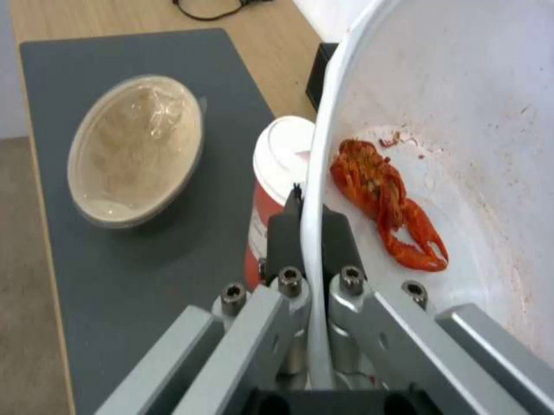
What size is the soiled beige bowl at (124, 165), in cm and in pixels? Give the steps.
Physical span ≈ 21.4 cm
Edge pixels: (88, 219), (179, 83)
Apparent span = √((179 - 88)² + (219 - 83)²) = 164 px
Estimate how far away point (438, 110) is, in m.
0.187
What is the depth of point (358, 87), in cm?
16.6
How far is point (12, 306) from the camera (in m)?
0.959
